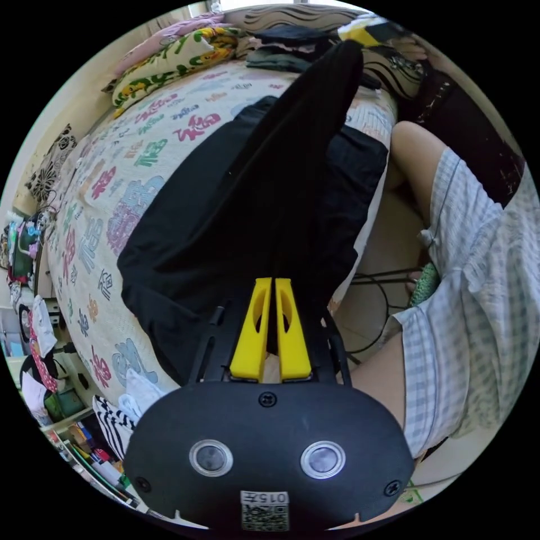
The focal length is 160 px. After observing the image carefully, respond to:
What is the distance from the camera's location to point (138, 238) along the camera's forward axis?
0.759ft

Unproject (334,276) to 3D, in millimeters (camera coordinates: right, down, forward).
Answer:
(90, 2, 225)

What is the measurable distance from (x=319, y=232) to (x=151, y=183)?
375mm

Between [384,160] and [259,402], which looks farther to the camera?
[384,160]

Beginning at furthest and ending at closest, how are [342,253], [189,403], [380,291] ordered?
[380,291], [342,253], [189,403]

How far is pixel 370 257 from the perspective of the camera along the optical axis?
761mm

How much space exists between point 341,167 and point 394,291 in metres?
0.823

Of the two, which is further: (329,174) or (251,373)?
(329,174)

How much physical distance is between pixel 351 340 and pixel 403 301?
16.01 inches

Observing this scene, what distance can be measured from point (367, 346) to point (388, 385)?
75.2 cm

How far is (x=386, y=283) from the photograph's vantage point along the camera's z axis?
75.7cm

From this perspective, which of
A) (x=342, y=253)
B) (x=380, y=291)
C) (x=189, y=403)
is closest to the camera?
(x=189, y=403)

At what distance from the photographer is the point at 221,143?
24.1cm

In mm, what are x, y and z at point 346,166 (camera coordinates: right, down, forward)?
(136, -202, 235)

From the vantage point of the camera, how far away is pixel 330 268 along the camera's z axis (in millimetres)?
223

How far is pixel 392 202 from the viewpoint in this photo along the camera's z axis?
76.7 centimetres

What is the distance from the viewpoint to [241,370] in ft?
0.197

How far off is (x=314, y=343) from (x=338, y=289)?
20.0 centimetres

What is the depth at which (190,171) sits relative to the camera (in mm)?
241

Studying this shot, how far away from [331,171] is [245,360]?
0.302 meters

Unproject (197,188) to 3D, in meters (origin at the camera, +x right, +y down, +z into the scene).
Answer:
(-0.136, -0.153, 0.237)

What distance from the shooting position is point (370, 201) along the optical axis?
10.00 inches

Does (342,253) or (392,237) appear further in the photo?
(392,237)
